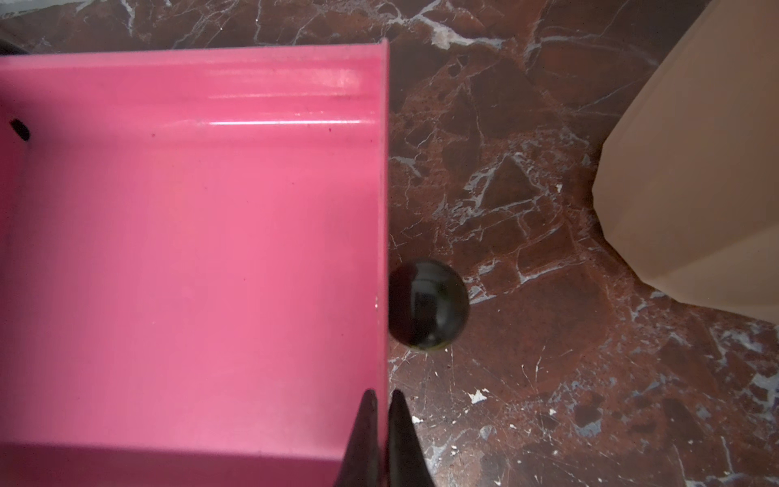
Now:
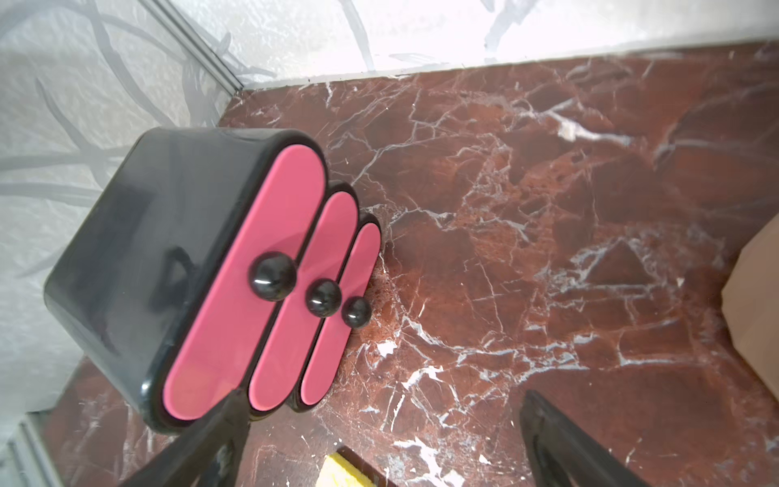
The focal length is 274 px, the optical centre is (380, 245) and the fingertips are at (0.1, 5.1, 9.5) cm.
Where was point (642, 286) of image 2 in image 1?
[530, 200]
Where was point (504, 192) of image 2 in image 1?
[387, 123]
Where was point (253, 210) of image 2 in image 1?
out of view
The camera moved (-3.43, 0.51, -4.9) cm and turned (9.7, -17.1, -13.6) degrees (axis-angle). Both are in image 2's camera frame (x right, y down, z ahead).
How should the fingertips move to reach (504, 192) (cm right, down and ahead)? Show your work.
Same point in image 1: (387, 123)
Lens distortion: small, but non-square pixels can throw off triangulation
Depth ~ 29.9 cm
Right of the camera ~ 13.5 cm
Down from the camera ~ -5.4 cm
From the fingertips = (right, down, depth) - fingertips = (13.5, -5.4, 29.9) - (0.1, 5.1, 9.5) = (13.4, -10.5, 20.4) cm
Between the fingers? no
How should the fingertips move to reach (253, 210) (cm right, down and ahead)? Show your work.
Same point in image 1: out of view, so can't triangulate
Depth ~ 17.3 cm
Right of the camera = (x - centre x) * depth / focal length = (253 - 380) * 17.3 / 274 = -8.0 cm
Down from the camera = (y - centre y) * depth / focal length = (210 - 245) * 17.3 / 274 = -2.2 cm
From the fingertips = (right, down, depth) - fingertips = (-8.0, -2.2, 17.3) - (0.1, 5.1, 9.5) = (-8.1, -7.3, 7.8) cm
Between the fingers? no
